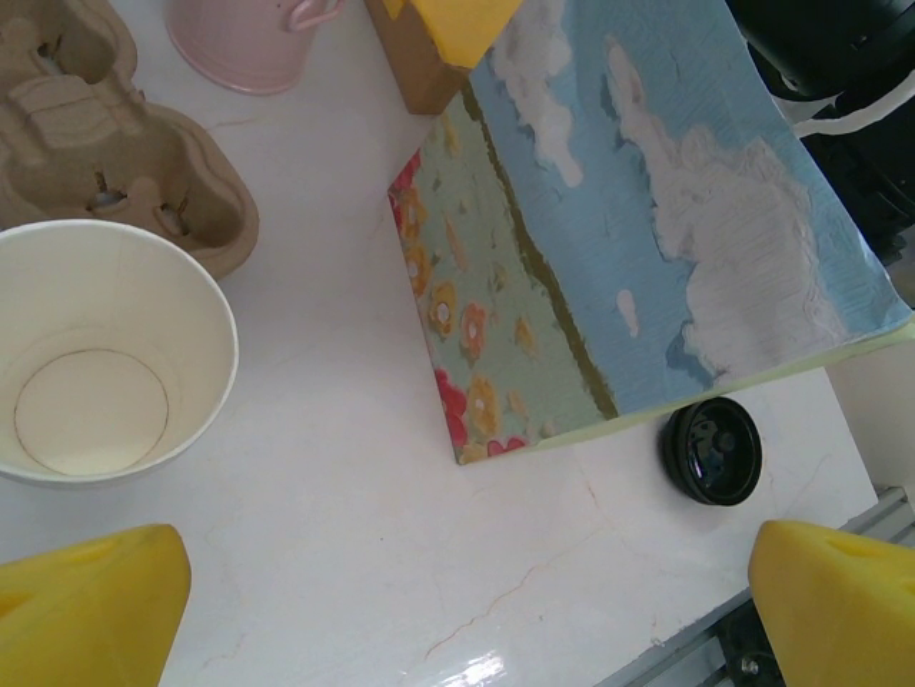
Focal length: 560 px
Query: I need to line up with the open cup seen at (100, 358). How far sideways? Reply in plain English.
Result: For the open cup seen at (100, 358): 17.4 cm to the left.
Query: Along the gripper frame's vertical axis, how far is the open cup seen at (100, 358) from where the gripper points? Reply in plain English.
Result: The up/down offset of the open cup seen at (100, 358) from the tool axis, in gripper coordinates, is 5.1 cm down.
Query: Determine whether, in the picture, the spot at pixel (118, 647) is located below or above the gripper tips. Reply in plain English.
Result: In the picture, the spot at pixel (118, 647) is below the gripper tips.
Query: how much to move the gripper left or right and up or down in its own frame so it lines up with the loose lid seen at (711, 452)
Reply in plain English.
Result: To center the loose lid seen at (711, 452) on the tool axis, the gripper moves 21.4 cm to the right and 22.3 cm down.
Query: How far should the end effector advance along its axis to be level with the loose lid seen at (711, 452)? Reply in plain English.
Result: That'd be 32.7 cm.
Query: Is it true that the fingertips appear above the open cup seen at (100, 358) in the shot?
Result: No.
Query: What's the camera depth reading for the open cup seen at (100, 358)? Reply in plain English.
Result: The depth is 26.8 cm.
